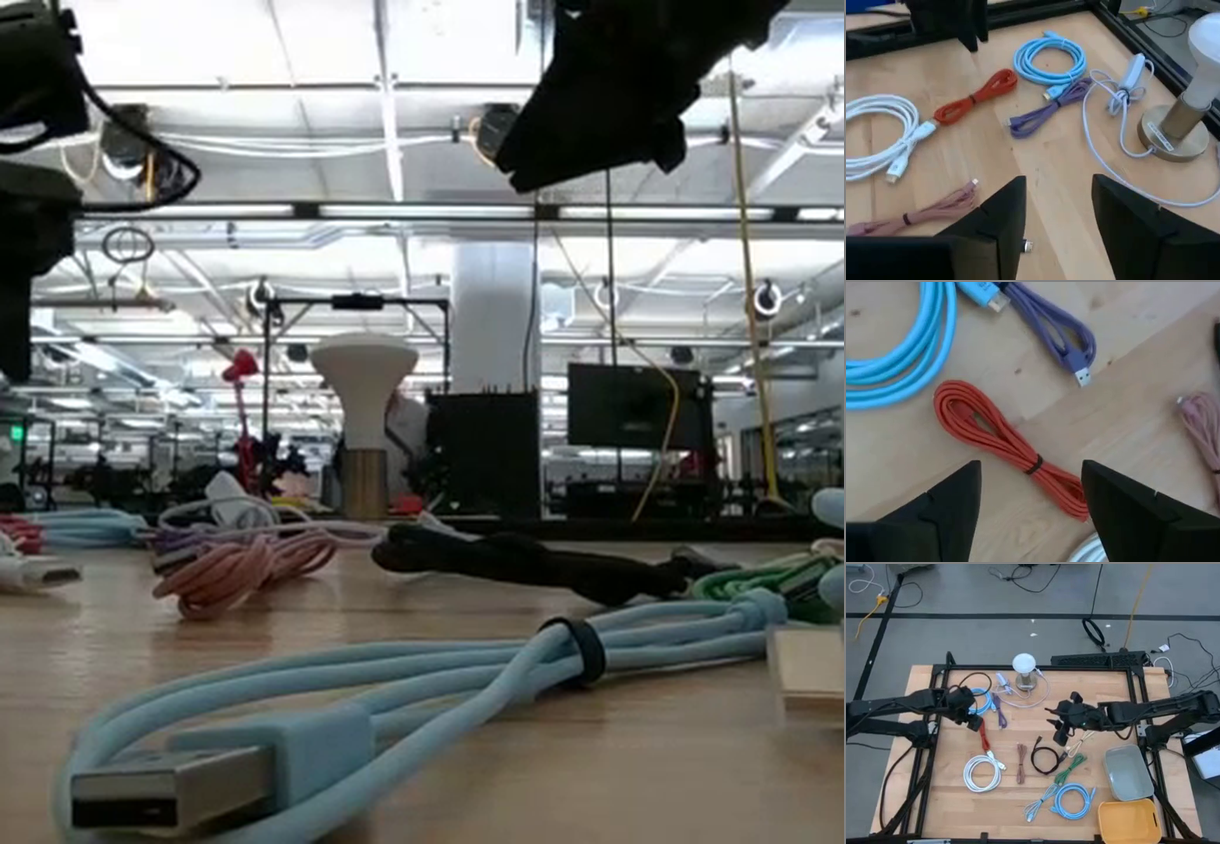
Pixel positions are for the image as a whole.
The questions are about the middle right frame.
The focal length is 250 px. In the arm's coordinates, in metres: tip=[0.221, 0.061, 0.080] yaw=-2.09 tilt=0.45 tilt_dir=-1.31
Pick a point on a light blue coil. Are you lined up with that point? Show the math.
Light blue coil: at (858, 367)
Where the gripper would land: (987, 447)
Gap right in the image ≈ -0.082 m
Gap up in the image ≈ 0.053 m
Image right, in the arm's axes = (cos(yaw), sin(yaw)) = (cos(-2.09), sin(-2.09)) = (-0.496, -0.868)
Image up, in the arm's axes = (-sin(yaw), cos(yaw)) = (0.868, -0.496)
Move = gap right × image right + gap up × image up = -0.082 × (-0.496, -0.868) + 0.053 × (0.868, -0.496) = (0.087, 0.045) m
Goal = tip + move = (0.221, 0.061) + (0.087, 0.045) = (0.308, 0.106) m
Length of the move = √(0.087² + 0.045²) = 0.098 m
Lined up (within 0.02 m)? 0.098 ≥ 0.02, so no
